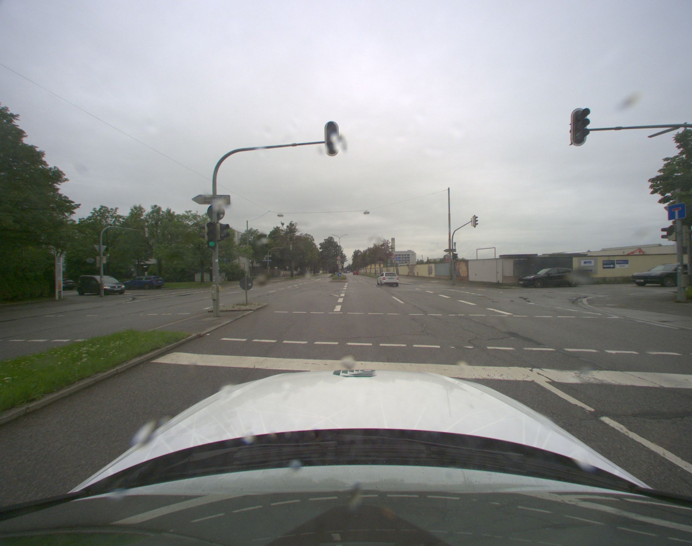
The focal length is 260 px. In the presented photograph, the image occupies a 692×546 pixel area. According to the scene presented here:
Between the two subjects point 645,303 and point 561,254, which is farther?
point 561,254

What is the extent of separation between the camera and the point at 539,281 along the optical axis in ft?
71.1

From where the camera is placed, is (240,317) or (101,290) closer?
(240,317)

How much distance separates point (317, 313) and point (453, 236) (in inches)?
829

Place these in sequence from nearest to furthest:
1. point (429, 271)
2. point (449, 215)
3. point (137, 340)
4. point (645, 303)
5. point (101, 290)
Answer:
point (137, 340) < point (645, 303) < point (101, 290) < point (449, 215) < point (429, 271)

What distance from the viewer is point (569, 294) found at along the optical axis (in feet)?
50.3

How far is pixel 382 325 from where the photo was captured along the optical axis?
23.4 ft

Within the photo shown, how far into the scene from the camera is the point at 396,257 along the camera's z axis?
39.5 meters

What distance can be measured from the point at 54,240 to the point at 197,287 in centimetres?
1922

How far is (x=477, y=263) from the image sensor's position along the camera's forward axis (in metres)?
26.3

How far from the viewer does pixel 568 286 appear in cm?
2153

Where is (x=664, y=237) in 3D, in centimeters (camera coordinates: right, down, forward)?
(1285, -139, 1061)

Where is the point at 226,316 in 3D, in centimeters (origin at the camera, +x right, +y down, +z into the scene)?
(-428, 152, 889)

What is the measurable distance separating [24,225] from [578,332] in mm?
25276

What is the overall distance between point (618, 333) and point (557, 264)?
22862 millimetres

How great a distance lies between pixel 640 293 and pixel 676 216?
684 cm

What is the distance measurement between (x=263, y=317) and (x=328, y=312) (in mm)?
2312

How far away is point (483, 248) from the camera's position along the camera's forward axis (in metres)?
25.9

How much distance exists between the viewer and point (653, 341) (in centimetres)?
548

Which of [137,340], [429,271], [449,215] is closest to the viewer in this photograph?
[137,340]

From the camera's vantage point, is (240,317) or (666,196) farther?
(666,196)

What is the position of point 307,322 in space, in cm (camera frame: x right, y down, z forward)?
(-130, 151, 767)

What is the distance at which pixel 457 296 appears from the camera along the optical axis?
592 inches
